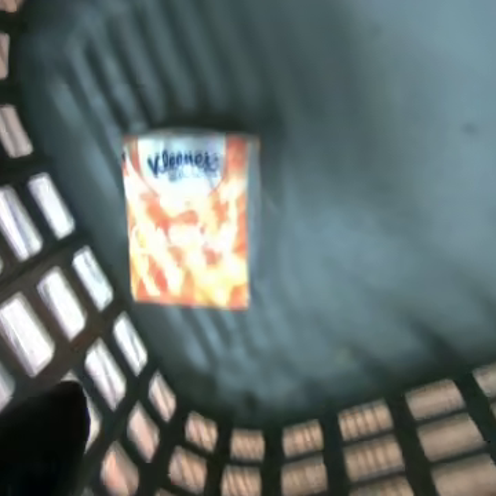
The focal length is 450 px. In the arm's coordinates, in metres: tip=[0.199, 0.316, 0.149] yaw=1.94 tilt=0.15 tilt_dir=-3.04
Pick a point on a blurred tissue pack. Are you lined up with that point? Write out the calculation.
Blurred tissue pack: pixel (189, 219)
Going straight down, the gripper lands at: (304, 236)
Gap right in the picture ≈ -0.048 m
Gap up in the picture ≈ 0.015 m
Picture right, in the arm's axes = (cos(yaw), sin(yaw)) = (cos(1.94), sin(1.94)) = (-0.361, 0.933)
Picture up, in the arm's axes = (-sin(yaw), cos(yaw)) = (-0.933, -0.361)
Move = gap right × picture right + gap up × picture up = -0.048 × (-0.361, 0.933) + 0.015 × (-0.933, -0.361) = (0.003, -0.050) m
New position = tip + move = (0.199, 0.316) + (0.003, -0.050) = (0.202, 0.266) m
Length of the move = √(0.003² + (-0.050)²) = 0.050 m
Lined up (within 0.02 m)? 0.050 ≥ 0.02, so no
